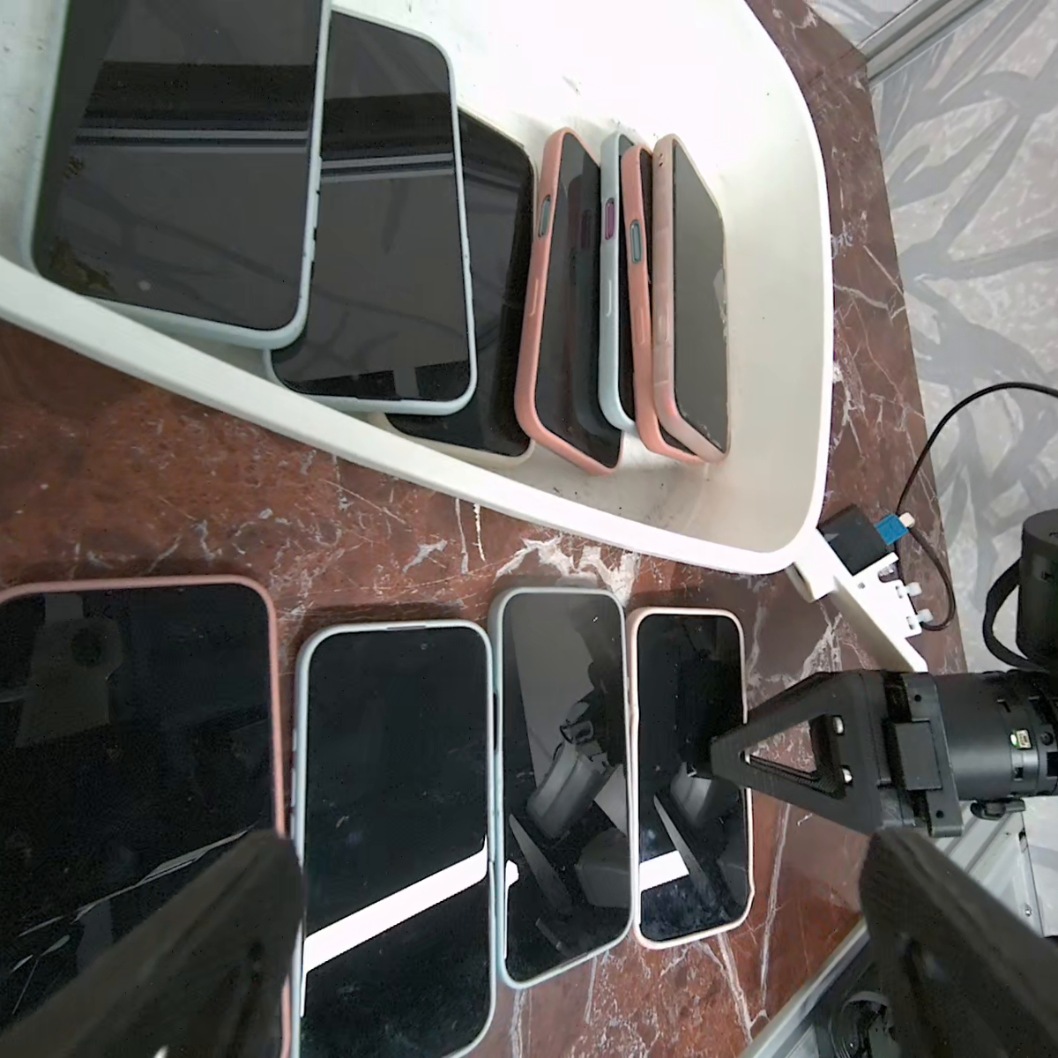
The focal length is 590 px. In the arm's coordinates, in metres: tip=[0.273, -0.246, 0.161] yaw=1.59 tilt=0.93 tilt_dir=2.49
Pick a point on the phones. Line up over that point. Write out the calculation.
Phones: at (393, 778)
Where the gripper would land: (315, 755)
Error right in the image ≈ 0.028 m
Error up in the image ≈ -0.010 m
Image right, in the arm's axes = (cos(yaw), sin(yaw)) = (cos(1.59), sin(1.59)) = (-0.019, 1.000)
Image up, in the arm's axes = (-sin(yaw), cos(yaw)) = (-1.000, -0.019)
Move = error right × image right + error up × image up = 0.028 × (-0.019, 1.000) + (-0.010) × (-1.000, -0.019) = (0.009, 0.028) m
Target = tip + move = (0.273, -0.246) + (0.009, 0.028) = (0.282, -0.218) m
Length of the move = √(0.009² + 0.028²) = 0.029 m
Lined up before moving (within 0.02 m)? 0.029 ≥ 0.02, so no
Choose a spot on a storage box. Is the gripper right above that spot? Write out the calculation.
Storage box: at (744, 512)
Where the gripper would land: (315, 755)
Error right in the image ≈ 0.195 m
Error up in the image ≈ 0.101 m
Image right, in the arm's axes = (cos(yaw), sin(yaw)) = (cos(1.59), sin(1.59)) = (-0.019, 1.000)
Image up, in the arm's axes = (-sin(yaw), cos(yaw)) = (-1.000, -0.019)
Move = error right × image right + error up × image up = 0.195 × (-0.019, 1.000) + 0.101 × (-1.000, -0.019) = (-0.105, 0.193) m
Target = tip + move = (0.273, -0.246) + (-0.105, 0.193) = (0.168, -0.053) m
Length of the move = √((-0.105)² + 0.193²) = 0.220 m
Lined up (within 0.02 m)? 0.220 ≥ 0.02, so no
